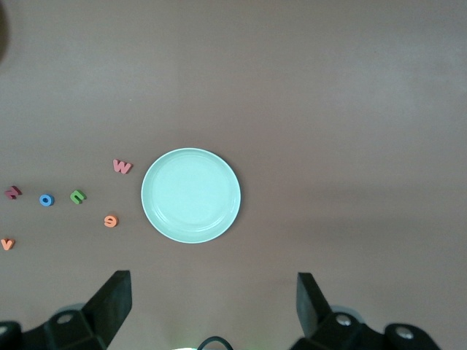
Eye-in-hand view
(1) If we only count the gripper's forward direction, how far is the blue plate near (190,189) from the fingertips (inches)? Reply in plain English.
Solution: The gripper's remaining advance to be level with the blue plate near (190,189) is 16.6 inches.
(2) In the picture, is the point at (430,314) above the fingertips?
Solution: No.
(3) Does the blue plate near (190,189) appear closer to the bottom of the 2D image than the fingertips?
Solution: No.
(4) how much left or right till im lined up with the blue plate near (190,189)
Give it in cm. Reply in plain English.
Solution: The arm's lateral step to align the jaws with the blue plate near (190,189) is 7.7 centimetres to the left.
